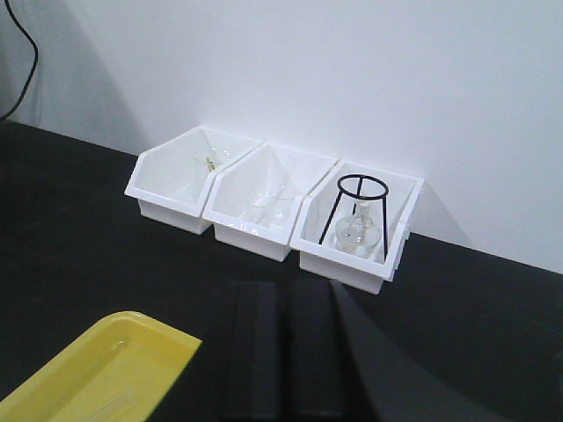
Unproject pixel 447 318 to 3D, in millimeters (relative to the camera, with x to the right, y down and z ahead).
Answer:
(240, 177, 631)

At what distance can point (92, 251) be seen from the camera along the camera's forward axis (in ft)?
2.343

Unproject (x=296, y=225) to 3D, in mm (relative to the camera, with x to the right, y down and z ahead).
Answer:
(25, 45, 669)

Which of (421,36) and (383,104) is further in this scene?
(383,104)

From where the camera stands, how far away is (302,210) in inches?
26.50

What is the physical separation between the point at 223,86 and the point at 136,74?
0.215m

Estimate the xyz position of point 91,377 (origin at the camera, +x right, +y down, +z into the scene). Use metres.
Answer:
(-0.217, 0.209, 0.505)

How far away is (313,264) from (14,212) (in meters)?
0.553

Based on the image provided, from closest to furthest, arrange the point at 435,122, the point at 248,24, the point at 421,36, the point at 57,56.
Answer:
the point at 421,36 → the point at 435,122 → the point at 248,24 → the point at 57,56

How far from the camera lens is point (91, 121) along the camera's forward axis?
41.88 inches

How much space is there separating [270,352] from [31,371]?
54.1 cm

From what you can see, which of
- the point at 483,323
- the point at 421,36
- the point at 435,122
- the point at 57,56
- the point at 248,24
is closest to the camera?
the point at 483,323

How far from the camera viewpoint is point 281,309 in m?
0.100

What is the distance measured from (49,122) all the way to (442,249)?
0.991 m

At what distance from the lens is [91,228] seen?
0.771 meters

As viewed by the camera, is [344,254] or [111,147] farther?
[111,147]

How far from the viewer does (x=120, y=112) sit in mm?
1011

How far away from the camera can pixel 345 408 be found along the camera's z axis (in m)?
0.074

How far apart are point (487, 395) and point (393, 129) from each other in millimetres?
431

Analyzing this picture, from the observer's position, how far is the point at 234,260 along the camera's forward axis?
2.343 feet

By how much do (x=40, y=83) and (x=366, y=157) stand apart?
826 mm

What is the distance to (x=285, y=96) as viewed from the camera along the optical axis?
0.822m

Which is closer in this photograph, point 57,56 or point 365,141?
point 365,141
